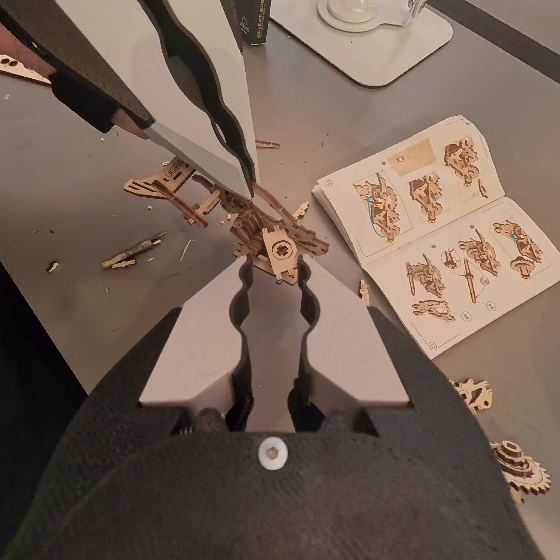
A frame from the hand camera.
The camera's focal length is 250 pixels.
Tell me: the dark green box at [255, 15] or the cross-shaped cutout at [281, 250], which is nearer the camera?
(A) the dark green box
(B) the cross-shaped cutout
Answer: (B) the cross-shaped cutout
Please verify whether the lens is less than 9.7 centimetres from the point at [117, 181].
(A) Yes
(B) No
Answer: (B) No
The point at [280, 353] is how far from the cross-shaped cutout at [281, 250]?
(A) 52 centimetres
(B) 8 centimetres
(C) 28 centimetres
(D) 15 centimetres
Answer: (B) 8 centimetres
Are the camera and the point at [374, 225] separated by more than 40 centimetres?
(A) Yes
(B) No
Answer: (B) No
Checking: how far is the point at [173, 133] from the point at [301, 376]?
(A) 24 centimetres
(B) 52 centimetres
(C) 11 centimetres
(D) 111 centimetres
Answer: (C) 11 centimetres
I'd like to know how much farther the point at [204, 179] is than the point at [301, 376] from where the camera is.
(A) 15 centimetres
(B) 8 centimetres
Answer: (B) 8 centimetres
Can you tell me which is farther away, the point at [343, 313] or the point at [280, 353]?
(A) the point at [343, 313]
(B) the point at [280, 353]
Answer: (B) the point at [280, 353]
